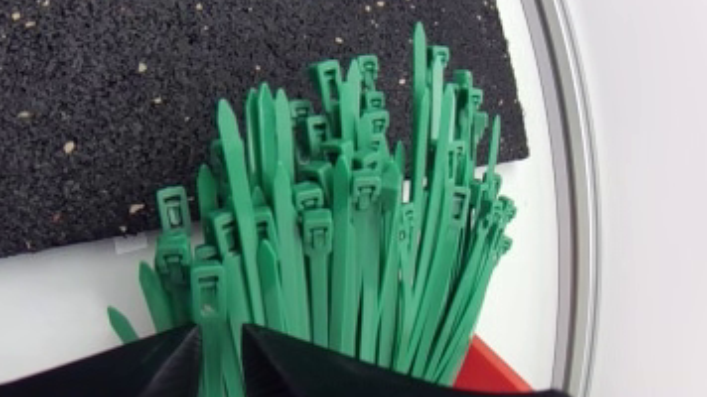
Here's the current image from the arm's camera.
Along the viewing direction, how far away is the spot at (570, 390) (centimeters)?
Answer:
Approx. 42.8 centimeters.
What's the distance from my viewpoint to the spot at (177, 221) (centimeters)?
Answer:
Approx. 11.6 centimeters.
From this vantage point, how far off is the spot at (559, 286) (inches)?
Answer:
Approx. 17.2 inches.
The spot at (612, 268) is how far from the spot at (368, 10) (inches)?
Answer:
Approx. 14.6 inches.
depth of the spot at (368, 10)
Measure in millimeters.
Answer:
Approx. 253 millimeters.
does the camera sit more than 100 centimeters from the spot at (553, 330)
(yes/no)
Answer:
No.
